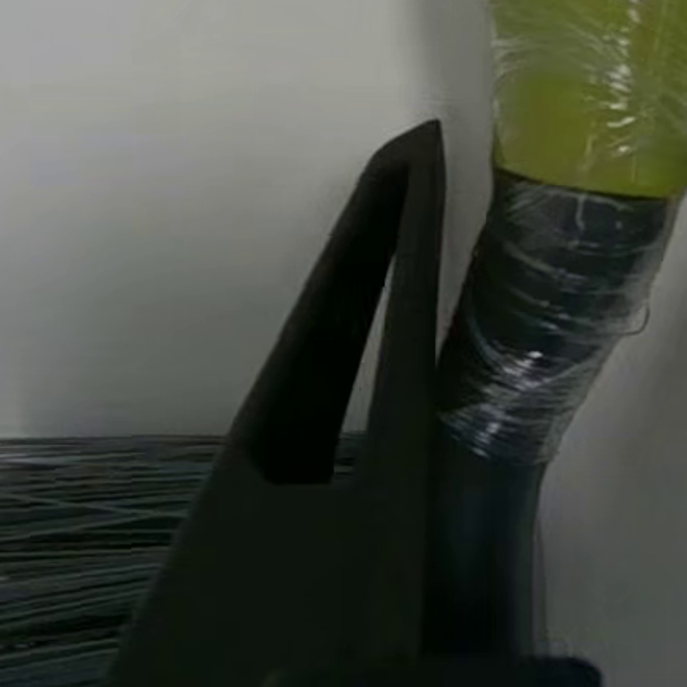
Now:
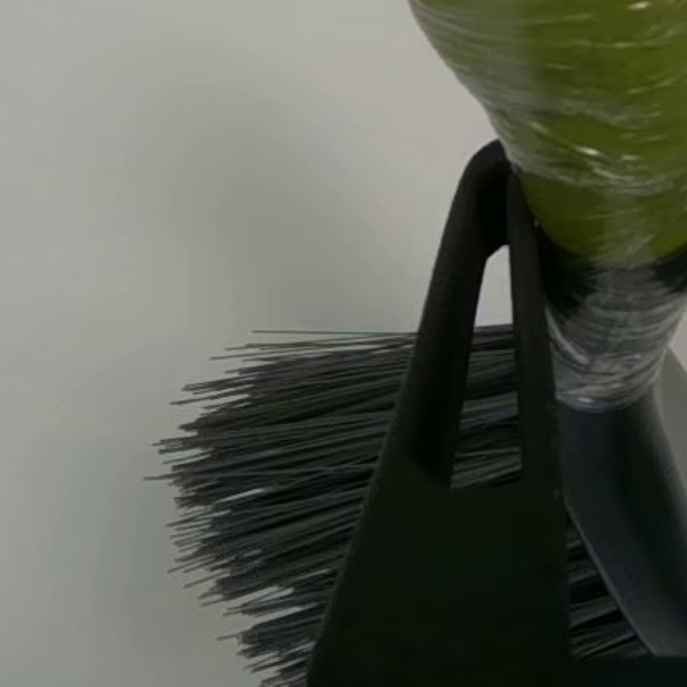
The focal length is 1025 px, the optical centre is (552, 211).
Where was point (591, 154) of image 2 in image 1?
moved
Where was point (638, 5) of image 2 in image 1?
moved
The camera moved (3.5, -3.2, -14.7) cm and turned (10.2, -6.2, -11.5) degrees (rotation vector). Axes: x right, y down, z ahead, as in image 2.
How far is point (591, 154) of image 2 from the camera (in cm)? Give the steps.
Same point in image 1: it moved, so can't triangulate
Estimated depth ≈ 10.0 cm
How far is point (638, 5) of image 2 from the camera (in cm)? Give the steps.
Same point in image 1: it moved, so can't triangulate
Estimated depth ≈ 8.9 cm
